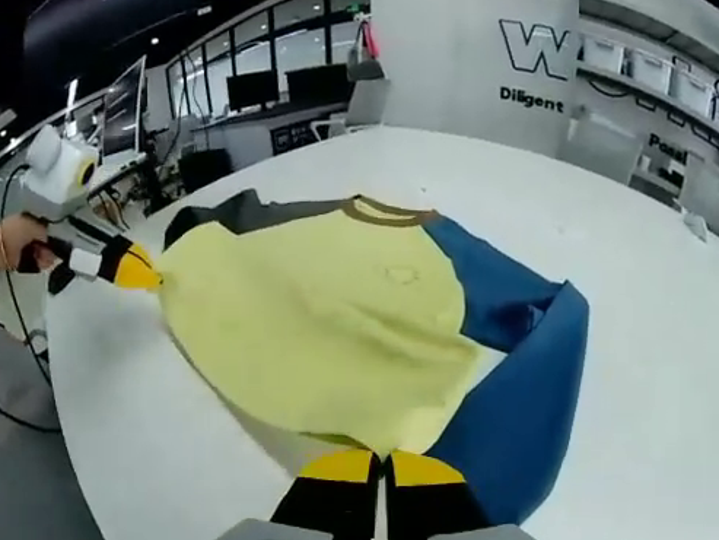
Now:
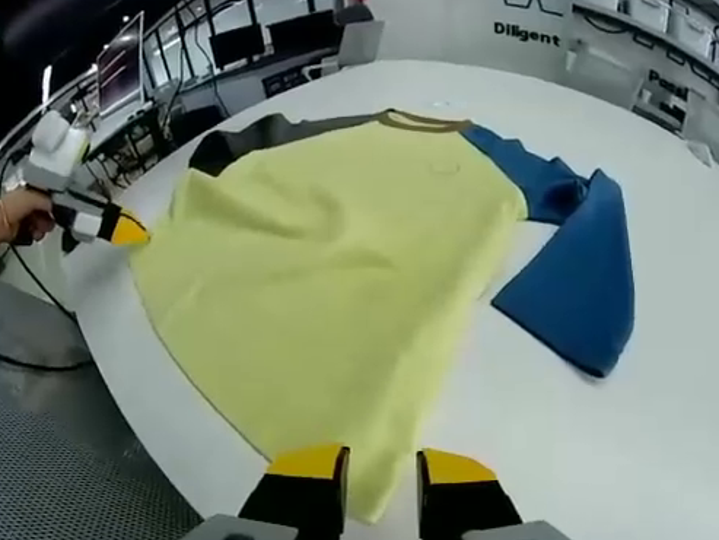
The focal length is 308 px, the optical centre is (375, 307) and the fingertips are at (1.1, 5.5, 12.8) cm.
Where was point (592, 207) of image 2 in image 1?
[547, 334]
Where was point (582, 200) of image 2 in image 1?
[533, 328]
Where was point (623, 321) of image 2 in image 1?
[557, 464]
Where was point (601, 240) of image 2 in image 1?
[550, 375]
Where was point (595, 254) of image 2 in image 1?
[540, 392]
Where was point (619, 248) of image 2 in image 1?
[567, 386]
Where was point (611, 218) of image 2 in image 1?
[566, 348]
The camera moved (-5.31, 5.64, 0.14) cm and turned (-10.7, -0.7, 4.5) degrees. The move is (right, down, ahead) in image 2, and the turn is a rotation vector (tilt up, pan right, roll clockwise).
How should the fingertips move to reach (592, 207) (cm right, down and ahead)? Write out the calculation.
Match in image 1: (547, 334)
Lens distortion: too large to triangulate
Depth ≈ 21.1 cm
Right of the camera ≈ 19.1 cm
Down from the camera ≈ -8.8 cm
Offset = (right, down, depth) - fingertips = (19.1, -8.8, 21.1) - (1.1, 5.5, 12.8) = (18.0, -14.3, 8.3) cm
Between the fingers? no
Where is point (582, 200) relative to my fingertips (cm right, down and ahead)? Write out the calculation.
Match in image 1: (533, 328)
Lens distortion: too large to triangulate
Depth ≈ 21.4 cm
Right of the camera ≈ 18.2 cm
Down from the camera ≈ -9.4 cm
Offset = (right, down, depth) - fingertips = (18.2, -9.4, 21.4) - (1.1, 5.5, 12.8) = (17.1, -14.9, 8.6) cm
Between the fingers? no
